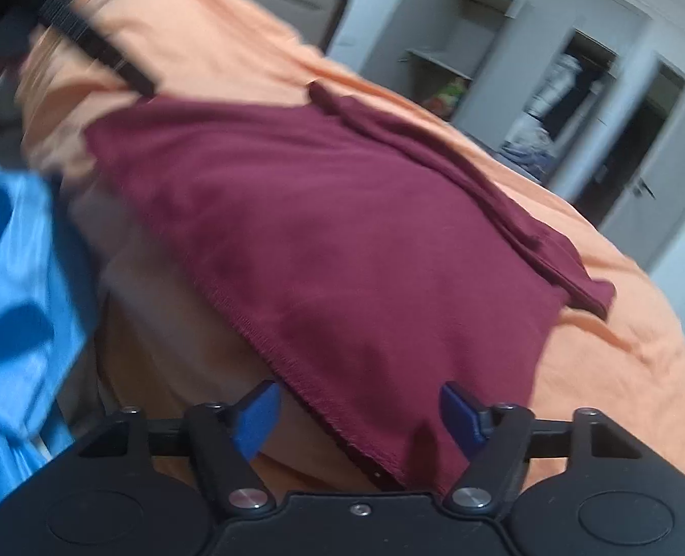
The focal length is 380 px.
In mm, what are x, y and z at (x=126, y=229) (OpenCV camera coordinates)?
(-172, -40, 270)

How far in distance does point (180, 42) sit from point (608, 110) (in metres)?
3.015

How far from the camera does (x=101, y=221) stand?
0.276 metres

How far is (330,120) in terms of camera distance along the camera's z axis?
514 mm

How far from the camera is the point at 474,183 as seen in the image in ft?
1.602

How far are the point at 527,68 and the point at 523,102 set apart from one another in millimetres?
304

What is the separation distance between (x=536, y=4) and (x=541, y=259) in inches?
123.05

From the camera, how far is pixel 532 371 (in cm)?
26.2

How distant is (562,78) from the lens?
2469mm

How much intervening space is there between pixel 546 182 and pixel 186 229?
304.8 centimetres

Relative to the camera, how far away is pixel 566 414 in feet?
0.831

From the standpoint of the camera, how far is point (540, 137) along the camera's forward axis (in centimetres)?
266.7

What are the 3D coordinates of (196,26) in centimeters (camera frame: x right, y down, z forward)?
(-26.6, -45.1, 54.3)

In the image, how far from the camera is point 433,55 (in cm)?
314.9

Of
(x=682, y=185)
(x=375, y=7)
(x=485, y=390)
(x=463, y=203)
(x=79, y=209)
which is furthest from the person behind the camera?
(x=375, y=7)

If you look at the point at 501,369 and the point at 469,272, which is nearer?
the point at 501,369

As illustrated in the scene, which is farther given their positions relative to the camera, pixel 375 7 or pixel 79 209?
pixel 375 7

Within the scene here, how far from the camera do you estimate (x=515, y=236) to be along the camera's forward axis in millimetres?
442

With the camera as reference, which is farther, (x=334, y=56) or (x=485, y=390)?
(x=334, y=56)

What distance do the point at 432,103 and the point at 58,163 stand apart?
334.6 centimetres

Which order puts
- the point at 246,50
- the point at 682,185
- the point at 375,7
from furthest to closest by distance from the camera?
the point at 375,7
the point at 682,185
the point at 246,50

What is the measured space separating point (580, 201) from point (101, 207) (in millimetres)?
3548

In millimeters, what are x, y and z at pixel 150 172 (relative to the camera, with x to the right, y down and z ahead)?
(-147, -82, 261)
